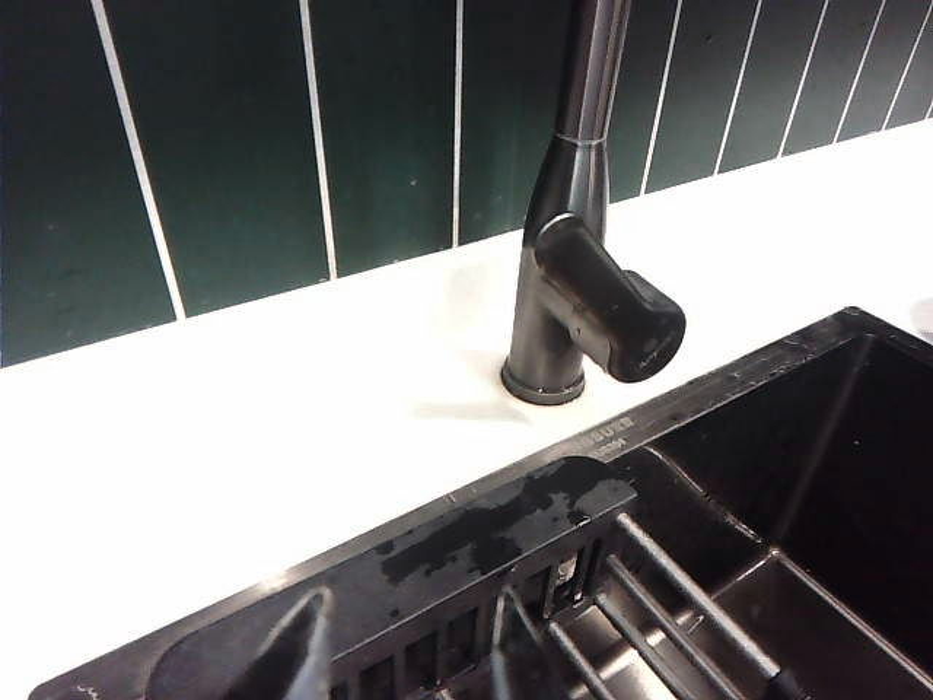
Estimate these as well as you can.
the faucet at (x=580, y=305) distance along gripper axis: 17.1 cm
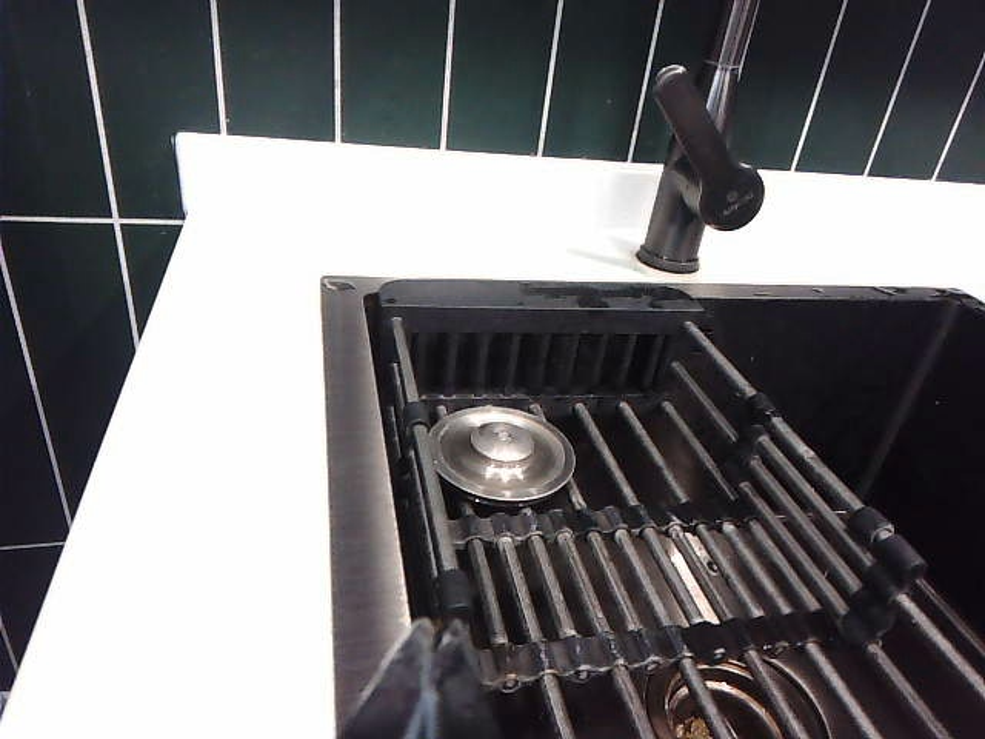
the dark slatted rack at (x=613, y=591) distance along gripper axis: 17.9 cm
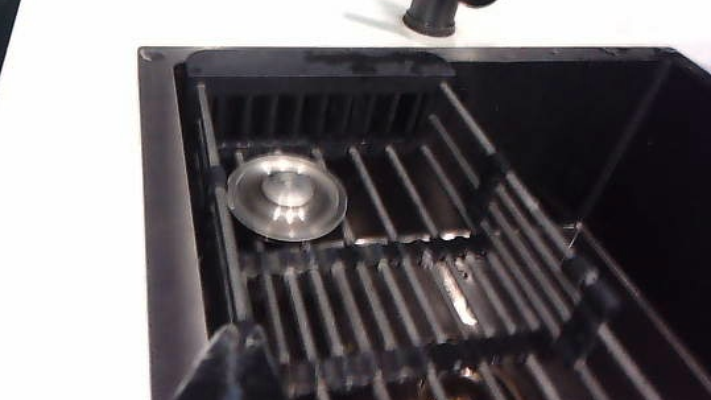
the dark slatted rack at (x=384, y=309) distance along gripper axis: 20.5 cm
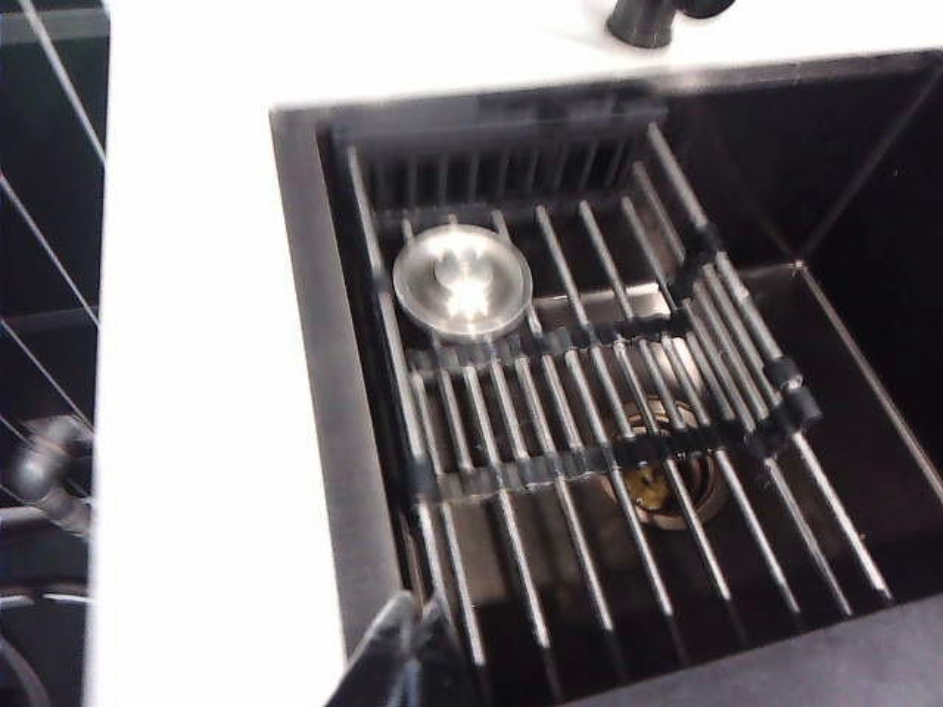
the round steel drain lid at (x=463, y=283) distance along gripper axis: 31.1 cm
